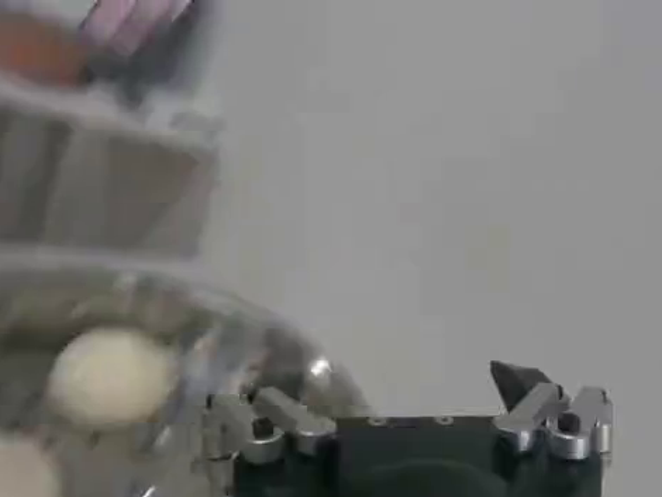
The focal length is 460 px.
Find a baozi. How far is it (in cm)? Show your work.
Pixel: (111, 378)
Opposite edges: (112, 328), (112, 427)
Apparent size = 427 - 328 = 99 px
Real size ~ 6.6 cm
Depth = focal length * real size / apparent size = 460 * 6.6 / 99 = 30.7 cm
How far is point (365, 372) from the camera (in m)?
0.603
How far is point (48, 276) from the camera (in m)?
0.308
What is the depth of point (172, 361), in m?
0.383
